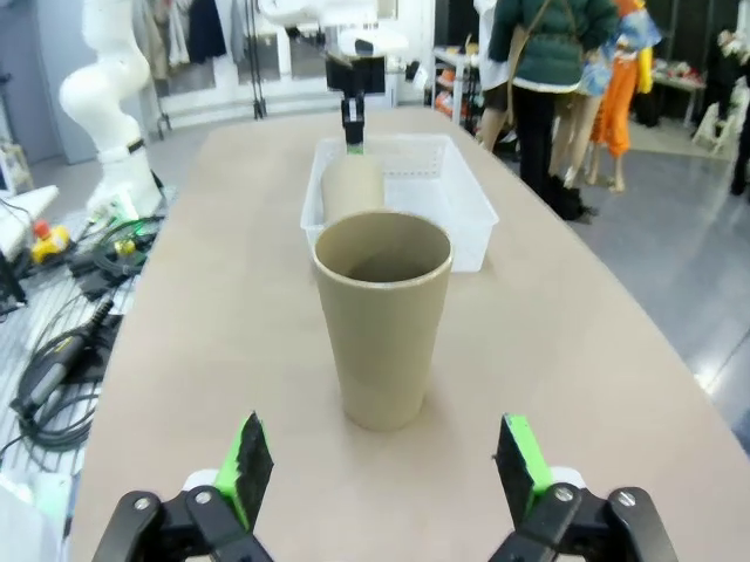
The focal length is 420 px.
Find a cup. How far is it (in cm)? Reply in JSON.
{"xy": [383, 262], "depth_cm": 30.0}
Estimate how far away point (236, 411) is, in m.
0.344
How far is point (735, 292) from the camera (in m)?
1.760
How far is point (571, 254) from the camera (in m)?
0.516
